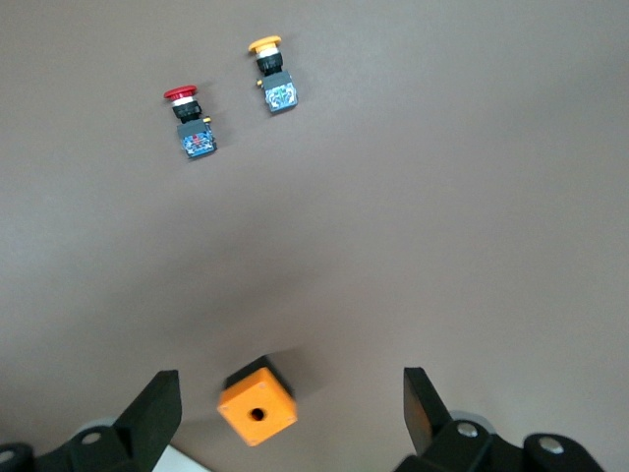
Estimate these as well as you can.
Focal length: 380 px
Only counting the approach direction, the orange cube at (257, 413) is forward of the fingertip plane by 32.1 cm.
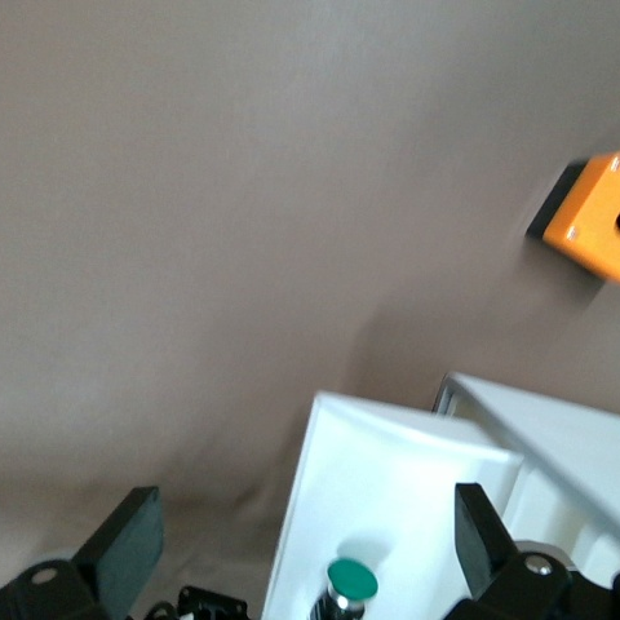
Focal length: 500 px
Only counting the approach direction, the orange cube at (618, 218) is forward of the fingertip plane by 22.8 cm.
